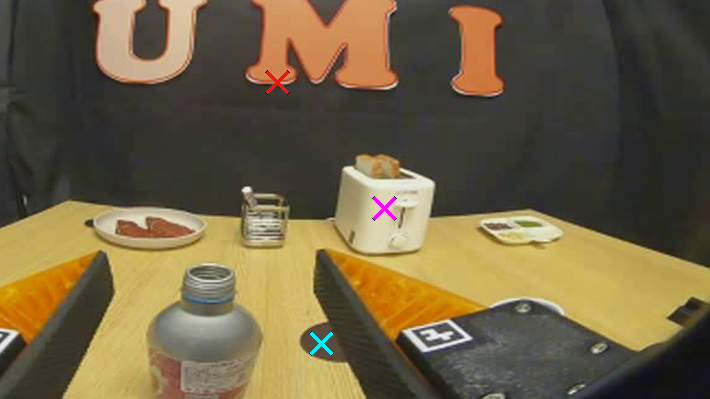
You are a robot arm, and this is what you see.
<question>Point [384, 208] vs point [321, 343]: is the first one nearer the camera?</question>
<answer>Nope</answer>
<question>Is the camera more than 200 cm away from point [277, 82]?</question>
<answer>Nope</answer>
